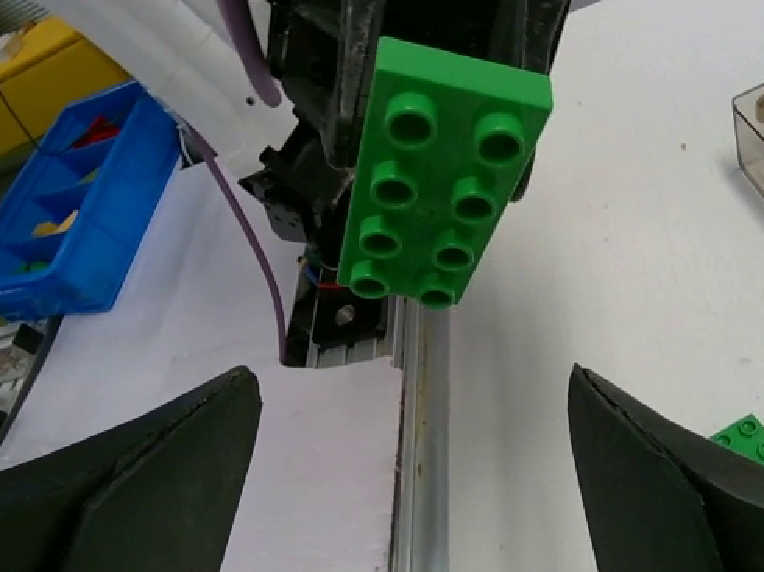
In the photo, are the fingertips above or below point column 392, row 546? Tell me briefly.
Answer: The fingertips appear above point column 392, row 546 in the photo.
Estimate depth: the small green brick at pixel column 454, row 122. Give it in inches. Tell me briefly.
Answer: Close to 4.3 inches.
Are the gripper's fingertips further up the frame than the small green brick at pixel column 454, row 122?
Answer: No.
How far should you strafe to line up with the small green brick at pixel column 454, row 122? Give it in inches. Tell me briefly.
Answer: Estimate: 0.4 inches to the right.
